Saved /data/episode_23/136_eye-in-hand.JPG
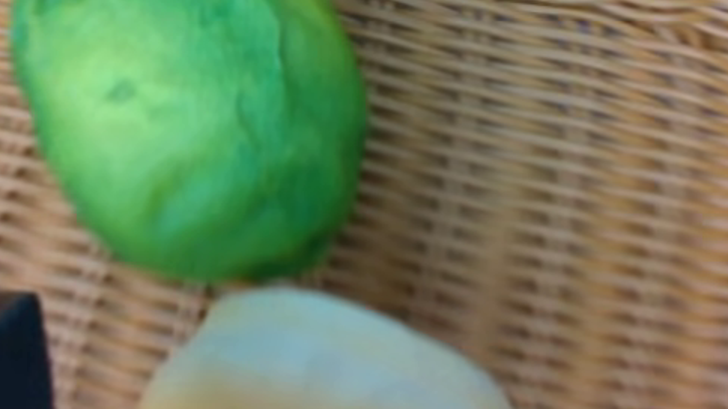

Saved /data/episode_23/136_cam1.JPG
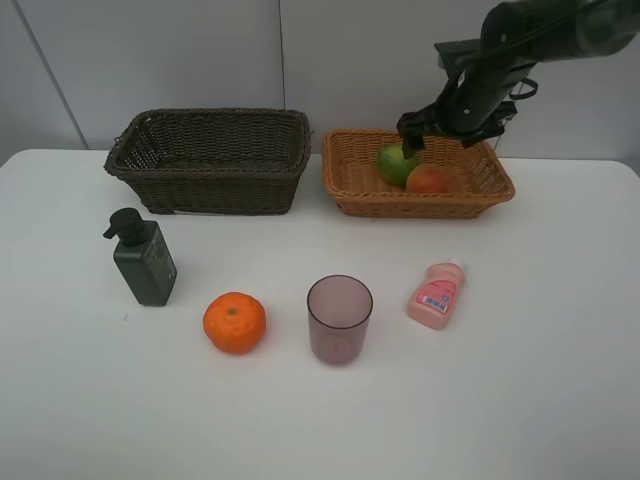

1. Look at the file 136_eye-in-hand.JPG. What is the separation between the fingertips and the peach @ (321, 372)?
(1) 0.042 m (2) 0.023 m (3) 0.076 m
1
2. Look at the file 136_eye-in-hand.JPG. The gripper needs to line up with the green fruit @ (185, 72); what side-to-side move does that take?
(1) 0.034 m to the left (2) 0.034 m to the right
1
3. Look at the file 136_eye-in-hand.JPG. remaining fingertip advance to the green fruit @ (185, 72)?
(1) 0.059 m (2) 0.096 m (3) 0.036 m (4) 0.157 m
1
